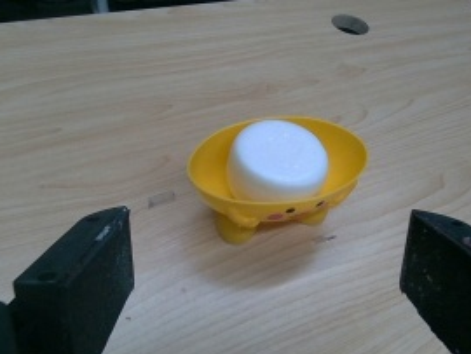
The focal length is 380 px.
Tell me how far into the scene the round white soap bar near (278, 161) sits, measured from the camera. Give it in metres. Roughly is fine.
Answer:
about 0.24 metres
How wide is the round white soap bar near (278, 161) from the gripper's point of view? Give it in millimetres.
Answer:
about 63 millimetres
